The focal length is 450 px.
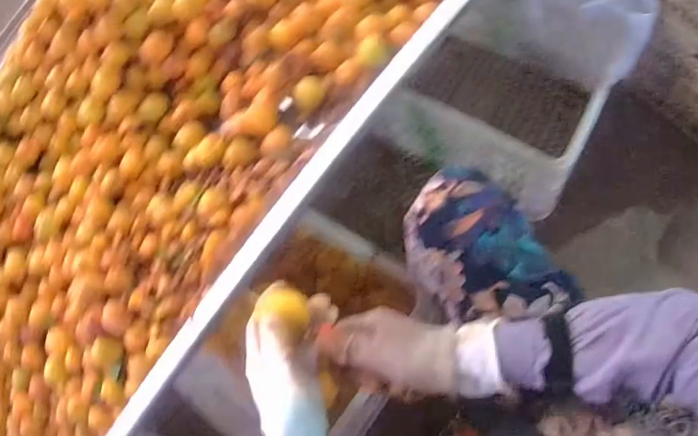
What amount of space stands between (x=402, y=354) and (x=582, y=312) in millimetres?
144

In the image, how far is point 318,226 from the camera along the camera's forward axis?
68.4cm

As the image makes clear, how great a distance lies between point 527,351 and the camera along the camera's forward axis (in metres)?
0.307

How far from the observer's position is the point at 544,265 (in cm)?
42.5

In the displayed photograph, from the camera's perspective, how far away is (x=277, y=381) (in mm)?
349

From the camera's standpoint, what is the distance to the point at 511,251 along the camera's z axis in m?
0.417

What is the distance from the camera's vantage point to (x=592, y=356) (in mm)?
285

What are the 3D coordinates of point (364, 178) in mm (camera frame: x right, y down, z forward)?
(34, -86, 976)

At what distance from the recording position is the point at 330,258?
2.545 feet

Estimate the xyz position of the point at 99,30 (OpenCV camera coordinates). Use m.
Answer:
(-0.367, -0.289, 0.557)

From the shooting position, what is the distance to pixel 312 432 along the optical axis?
0.345m

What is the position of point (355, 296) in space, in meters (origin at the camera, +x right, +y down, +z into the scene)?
(0.011, 0.127, 0.721)

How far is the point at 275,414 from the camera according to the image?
34.4 cm
